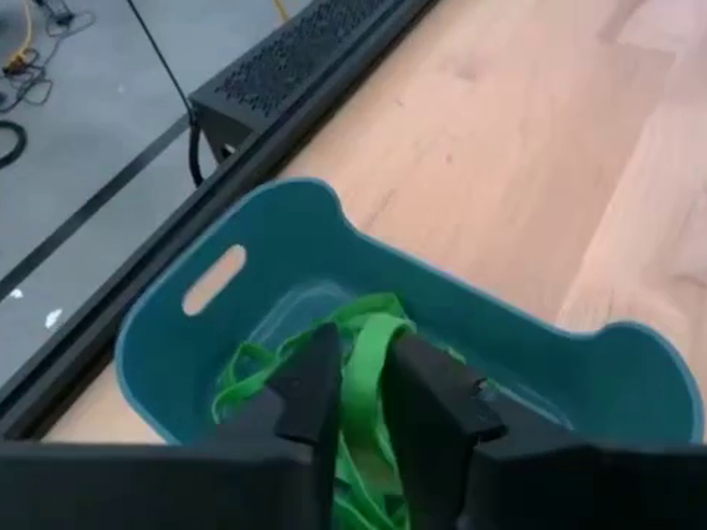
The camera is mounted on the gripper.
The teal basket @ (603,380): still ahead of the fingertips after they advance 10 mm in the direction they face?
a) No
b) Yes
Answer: b
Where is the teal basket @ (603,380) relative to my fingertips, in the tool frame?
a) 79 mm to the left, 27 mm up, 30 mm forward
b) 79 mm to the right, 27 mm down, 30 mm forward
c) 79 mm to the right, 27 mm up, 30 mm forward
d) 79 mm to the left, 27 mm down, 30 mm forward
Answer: b
